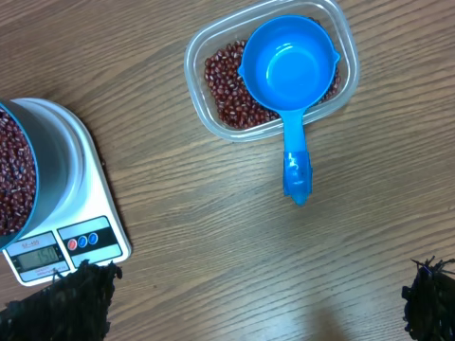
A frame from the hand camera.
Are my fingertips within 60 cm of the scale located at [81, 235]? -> yes
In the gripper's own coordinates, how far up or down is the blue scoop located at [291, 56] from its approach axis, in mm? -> up 45 mm
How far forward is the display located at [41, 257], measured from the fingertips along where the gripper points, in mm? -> 226 mm
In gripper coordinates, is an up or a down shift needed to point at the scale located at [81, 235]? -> down
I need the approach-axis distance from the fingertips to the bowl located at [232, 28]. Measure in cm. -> 25.2 cm
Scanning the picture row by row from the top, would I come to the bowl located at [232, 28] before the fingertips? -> yes
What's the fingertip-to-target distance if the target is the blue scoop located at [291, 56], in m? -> 0.275 m
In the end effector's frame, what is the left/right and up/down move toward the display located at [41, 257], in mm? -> left 281 mm and down 187 mm
